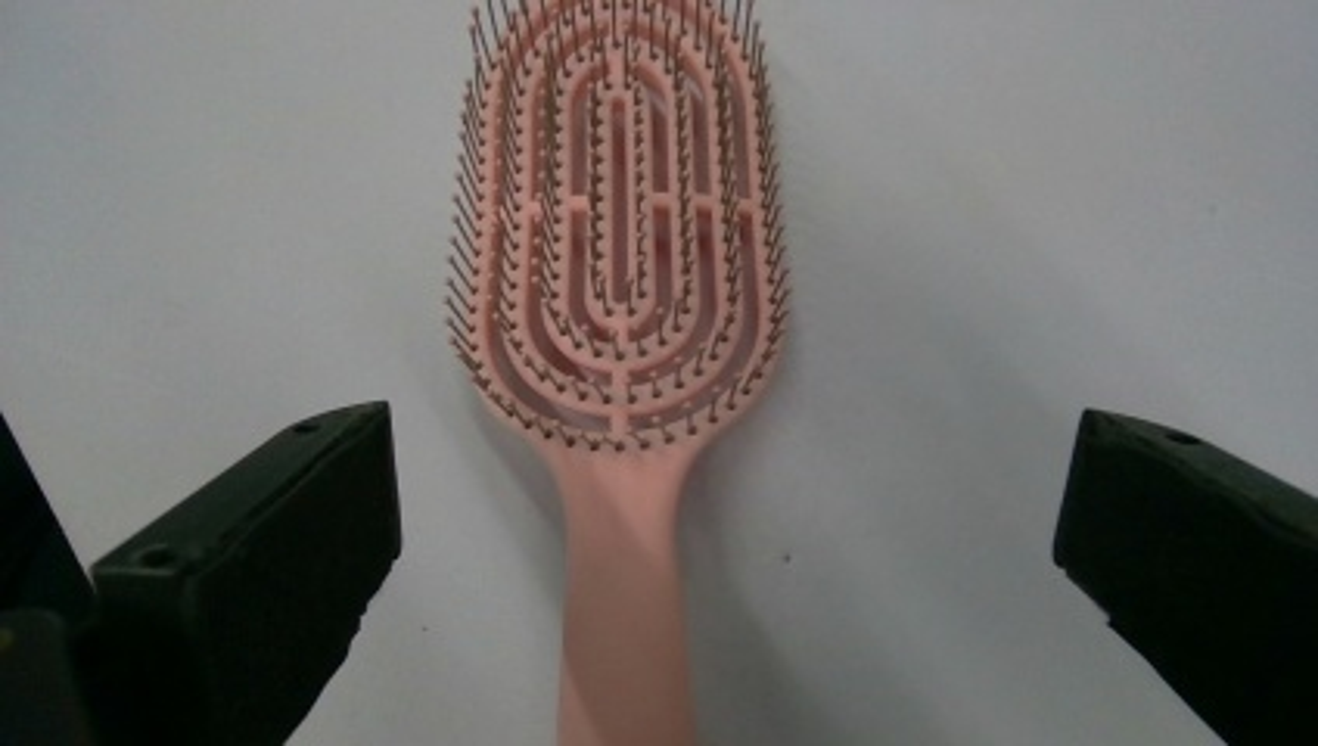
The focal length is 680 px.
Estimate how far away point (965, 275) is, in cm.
15.9
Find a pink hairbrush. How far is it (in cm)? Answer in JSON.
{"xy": [620, 278], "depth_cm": 14.8}
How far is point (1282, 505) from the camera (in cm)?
6.5
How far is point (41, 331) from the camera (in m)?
0.16
